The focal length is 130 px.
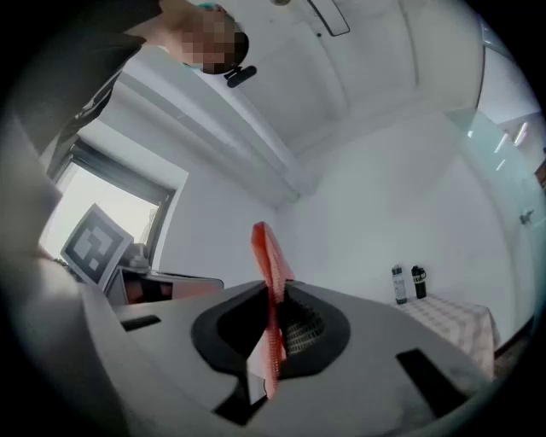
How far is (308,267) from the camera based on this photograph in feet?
3.49

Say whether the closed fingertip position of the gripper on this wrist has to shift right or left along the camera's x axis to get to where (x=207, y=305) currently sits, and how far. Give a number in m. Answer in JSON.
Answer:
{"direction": "left", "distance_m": 0.029}

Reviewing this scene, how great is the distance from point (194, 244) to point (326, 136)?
1.84 metres

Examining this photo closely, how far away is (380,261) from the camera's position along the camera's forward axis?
76.9cm

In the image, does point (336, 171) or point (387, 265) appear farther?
point (336, 171)

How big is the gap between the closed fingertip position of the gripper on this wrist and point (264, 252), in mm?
21

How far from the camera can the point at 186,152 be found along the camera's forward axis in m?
0.74

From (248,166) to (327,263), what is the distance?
3.296 feet

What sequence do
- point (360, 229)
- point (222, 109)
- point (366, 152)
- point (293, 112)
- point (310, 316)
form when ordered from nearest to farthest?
point (310, 316) → point (222, 109) → point (360, 229) → point (366, 152) → point (293, 112)

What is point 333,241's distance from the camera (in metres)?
1.02

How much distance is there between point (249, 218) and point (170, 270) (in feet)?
2.37

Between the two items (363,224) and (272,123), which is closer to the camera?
(363,224)

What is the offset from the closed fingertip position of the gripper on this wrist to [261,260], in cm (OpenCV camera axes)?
(-0.4, -1.3, 0.1)

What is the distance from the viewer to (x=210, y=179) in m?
0.88

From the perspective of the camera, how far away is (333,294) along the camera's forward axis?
0.07 m

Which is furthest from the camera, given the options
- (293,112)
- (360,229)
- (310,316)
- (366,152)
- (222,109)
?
(293,112)

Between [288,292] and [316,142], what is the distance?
1829 millimetres

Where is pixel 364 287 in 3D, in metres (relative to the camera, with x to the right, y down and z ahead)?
(0.672, 0.538, 0.771)

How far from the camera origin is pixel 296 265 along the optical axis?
3.685ft

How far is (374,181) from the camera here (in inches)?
38.36

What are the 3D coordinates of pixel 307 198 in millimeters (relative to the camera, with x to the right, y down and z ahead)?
(341, -170, 1293)

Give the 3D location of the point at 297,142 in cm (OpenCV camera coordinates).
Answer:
(33.2, -105.2, 170.4)

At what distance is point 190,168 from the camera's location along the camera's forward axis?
0.76 metres

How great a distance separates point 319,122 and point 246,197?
1.53 meters

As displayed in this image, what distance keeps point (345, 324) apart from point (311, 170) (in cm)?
151.8

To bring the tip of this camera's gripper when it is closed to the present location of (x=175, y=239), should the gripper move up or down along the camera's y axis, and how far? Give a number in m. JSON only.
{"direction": "down", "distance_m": 0.082}

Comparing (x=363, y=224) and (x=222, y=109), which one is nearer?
(x=222, y=109)
